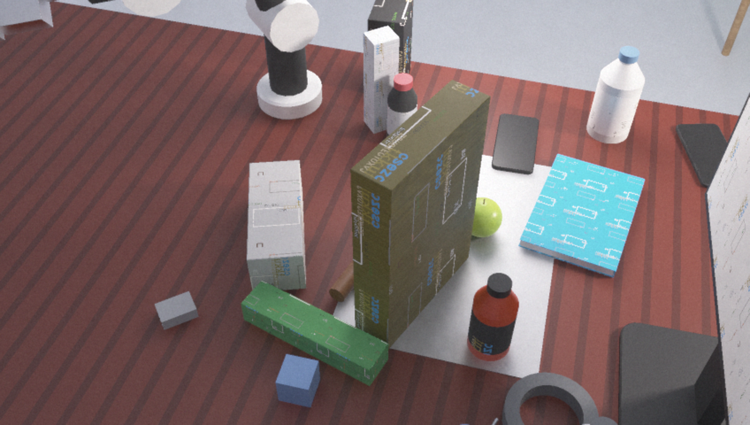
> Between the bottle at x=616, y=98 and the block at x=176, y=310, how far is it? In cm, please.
75
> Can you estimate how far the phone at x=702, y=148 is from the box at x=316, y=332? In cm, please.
73
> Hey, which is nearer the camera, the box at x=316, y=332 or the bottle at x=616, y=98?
box
